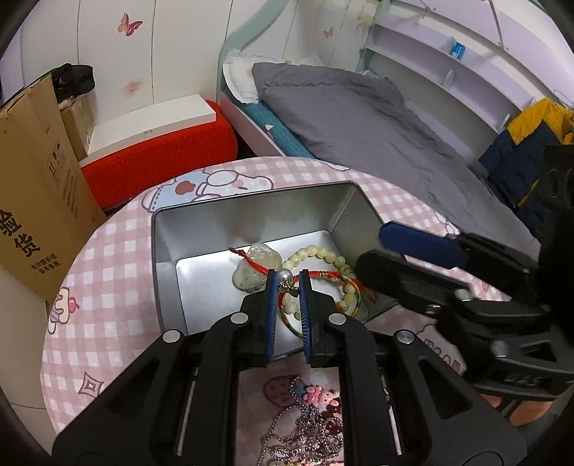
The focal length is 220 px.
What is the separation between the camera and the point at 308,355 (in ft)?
0.222

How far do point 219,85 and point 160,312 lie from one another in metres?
1.291

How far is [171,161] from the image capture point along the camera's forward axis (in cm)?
89.0

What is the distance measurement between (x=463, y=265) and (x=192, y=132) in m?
1.012

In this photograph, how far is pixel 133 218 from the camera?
0.572 ft

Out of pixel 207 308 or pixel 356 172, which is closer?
pixel 207 308

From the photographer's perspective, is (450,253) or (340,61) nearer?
(450,253)

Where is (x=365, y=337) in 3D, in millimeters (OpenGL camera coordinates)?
(27, -40, -66)

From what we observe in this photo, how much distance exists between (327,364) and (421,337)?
15.6cm

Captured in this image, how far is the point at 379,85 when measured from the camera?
118.2 centimetres

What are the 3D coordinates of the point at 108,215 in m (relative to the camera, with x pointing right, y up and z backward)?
(-0.913, 0.026, -0.851)

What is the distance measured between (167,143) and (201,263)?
2.839ft

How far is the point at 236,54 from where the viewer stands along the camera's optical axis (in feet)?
3.023

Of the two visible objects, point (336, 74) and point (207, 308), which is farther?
point (336, 74)

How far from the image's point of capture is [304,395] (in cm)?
11.9

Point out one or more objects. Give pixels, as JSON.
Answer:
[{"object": "pearl charm", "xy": [286, 275]}]

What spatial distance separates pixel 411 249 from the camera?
0.119m

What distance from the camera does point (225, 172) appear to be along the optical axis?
0.226 m
